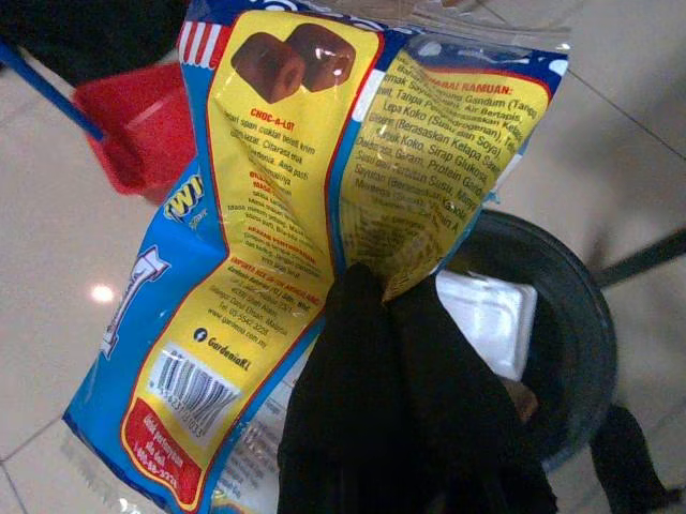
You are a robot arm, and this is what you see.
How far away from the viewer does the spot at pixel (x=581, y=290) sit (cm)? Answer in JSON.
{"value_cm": 42.3}
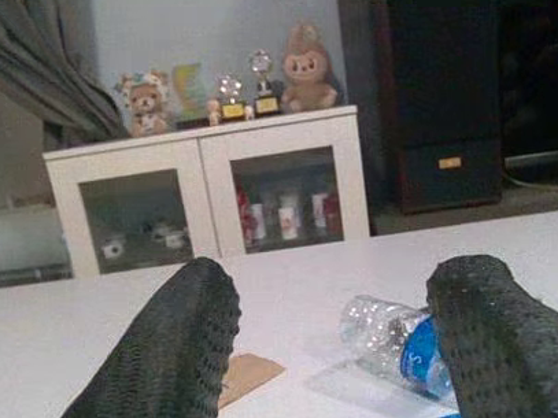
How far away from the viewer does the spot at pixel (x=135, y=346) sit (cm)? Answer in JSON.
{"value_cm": 7.1}
